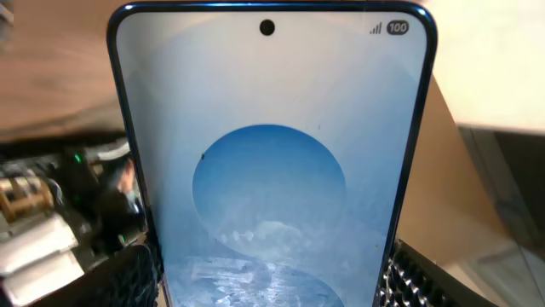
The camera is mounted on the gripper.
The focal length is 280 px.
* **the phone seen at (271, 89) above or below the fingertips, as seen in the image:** above
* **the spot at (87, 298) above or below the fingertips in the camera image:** below
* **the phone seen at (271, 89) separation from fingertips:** 56 millimetres
